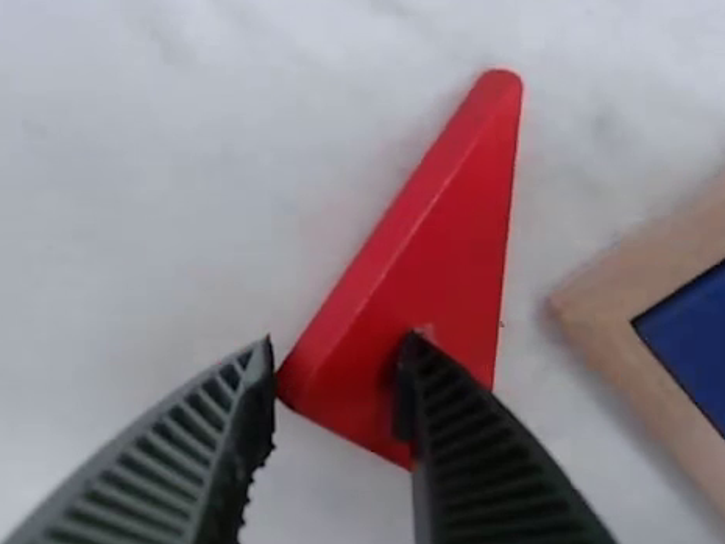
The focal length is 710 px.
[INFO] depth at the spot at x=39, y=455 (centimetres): 15
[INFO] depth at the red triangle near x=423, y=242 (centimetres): 12
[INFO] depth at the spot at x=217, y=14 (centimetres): 11
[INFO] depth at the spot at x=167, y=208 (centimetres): 13
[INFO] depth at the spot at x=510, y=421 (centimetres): 11
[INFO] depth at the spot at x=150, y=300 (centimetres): 13
